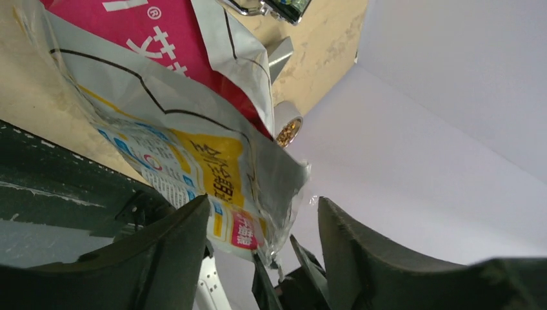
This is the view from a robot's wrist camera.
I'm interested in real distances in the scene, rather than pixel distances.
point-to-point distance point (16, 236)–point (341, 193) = 73.8 cm
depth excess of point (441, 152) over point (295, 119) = 12.7 cm
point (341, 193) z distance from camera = 86.1 cm
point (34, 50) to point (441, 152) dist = 97.3 cm
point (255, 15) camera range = 45.2 cm
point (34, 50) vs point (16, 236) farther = point (16, 236)
